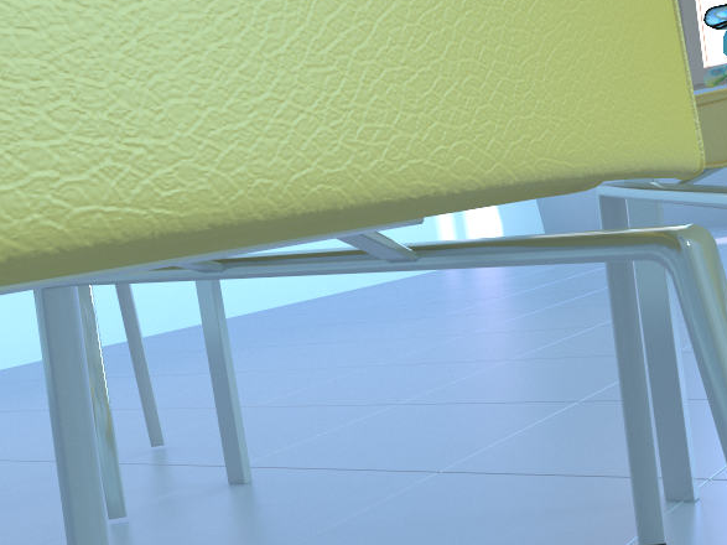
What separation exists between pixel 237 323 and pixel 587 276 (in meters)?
1.29

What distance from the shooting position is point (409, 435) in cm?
162

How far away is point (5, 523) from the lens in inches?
57.8

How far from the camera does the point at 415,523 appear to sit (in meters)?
1.16

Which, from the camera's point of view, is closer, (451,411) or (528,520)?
(528,520)

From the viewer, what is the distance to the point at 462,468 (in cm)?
137

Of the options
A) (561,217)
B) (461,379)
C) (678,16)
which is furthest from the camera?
(561,217)

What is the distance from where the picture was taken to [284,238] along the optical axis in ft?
0.82

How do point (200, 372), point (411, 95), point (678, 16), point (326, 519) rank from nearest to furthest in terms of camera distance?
point (411, 95) < point (678, 16) < point (326, 519) < point (200, 372)

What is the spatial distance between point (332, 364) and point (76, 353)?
1.93 metres

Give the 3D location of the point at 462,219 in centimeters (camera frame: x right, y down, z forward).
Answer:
(51, -27, 567)

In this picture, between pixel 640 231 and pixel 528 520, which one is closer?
pixel 640 231

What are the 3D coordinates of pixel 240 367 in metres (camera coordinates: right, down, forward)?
(-0.31, 0.24, 2.76)

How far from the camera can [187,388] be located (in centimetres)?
252

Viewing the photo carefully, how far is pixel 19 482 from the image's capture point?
1.73 m

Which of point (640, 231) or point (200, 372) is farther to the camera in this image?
point (200, 372)

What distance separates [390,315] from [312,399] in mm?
1450

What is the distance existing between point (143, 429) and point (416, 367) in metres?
0.58

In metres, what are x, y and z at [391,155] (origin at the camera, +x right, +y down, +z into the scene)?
(0.01, -0.02, 0.20)

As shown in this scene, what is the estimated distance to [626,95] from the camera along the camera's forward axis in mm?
290

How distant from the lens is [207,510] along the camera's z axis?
4.47 ft

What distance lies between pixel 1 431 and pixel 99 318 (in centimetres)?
171

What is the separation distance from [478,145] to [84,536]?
1.54 feet
